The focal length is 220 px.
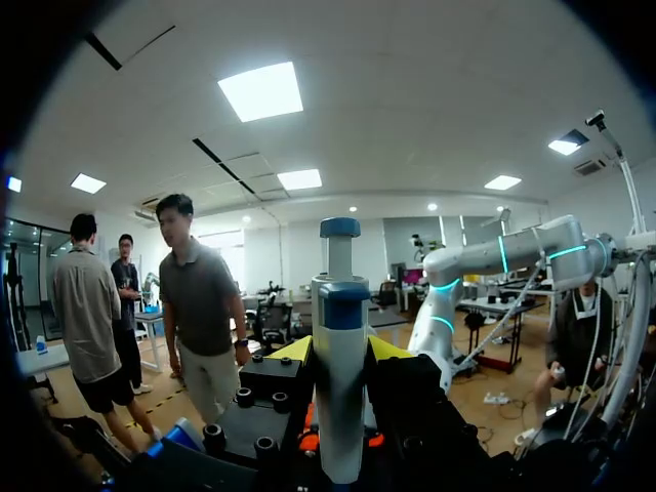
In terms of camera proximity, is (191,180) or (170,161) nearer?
(170,161)

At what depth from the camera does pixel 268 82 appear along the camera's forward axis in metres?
1.147

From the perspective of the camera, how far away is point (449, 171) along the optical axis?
298.1cm

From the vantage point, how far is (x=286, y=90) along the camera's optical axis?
1277 millimetres

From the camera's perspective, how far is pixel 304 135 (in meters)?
2.038

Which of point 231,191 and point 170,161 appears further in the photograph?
point 231,191

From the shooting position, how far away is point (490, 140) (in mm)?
1927

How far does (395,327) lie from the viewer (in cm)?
177.9

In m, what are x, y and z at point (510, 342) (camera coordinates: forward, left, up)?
(2.232, -2.512, -1.262)

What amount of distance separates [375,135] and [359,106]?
550 mm

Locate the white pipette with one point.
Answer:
[339, 359]

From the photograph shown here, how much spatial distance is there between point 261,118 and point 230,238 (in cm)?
430.7

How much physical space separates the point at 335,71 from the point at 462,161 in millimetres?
2316

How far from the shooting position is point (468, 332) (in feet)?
10.219

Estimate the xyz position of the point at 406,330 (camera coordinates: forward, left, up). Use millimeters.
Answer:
(3887, -1317, -1435)

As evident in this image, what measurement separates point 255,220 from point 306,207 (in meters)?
1.348

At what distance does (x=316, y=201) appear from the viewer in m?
3.896
